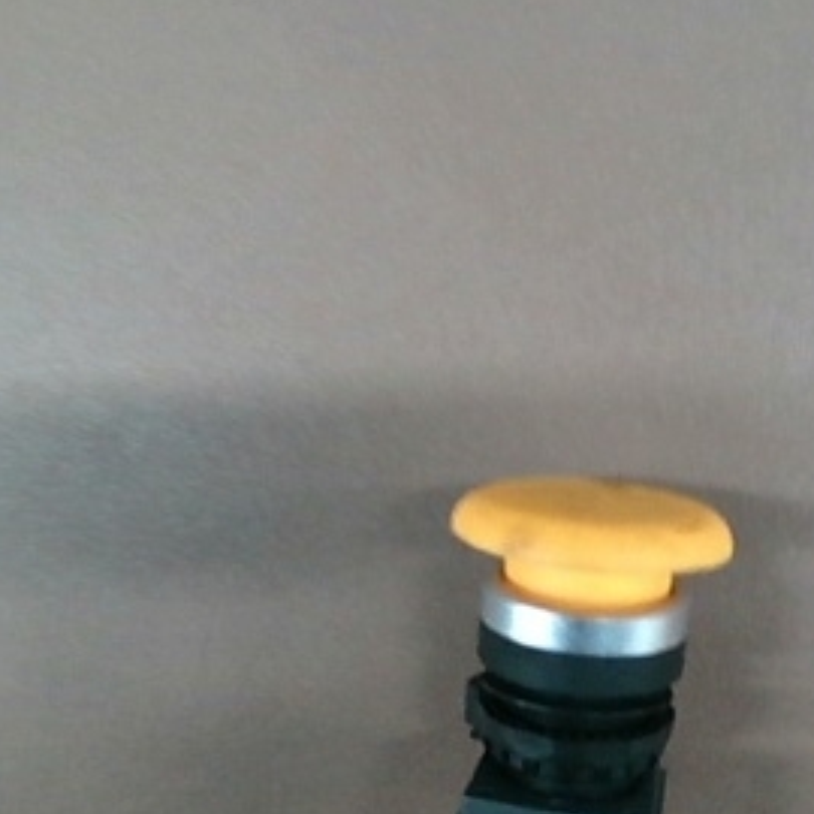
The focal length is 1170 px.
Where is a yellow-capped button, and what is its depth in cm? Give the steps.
Location: (592, 547)
Edges: (468, 545), (734, 545)
Apparent span = 734 - 468 = 266 px
Real span ≈ 3.7 cm
Distance = focal length × real span / apparent span = 1170 × 3.7 / 266 = 16.3 cm
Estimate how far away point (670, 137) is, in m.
0.18
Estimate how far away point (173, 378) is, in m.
0.19
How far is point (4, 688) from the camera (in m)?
0.20
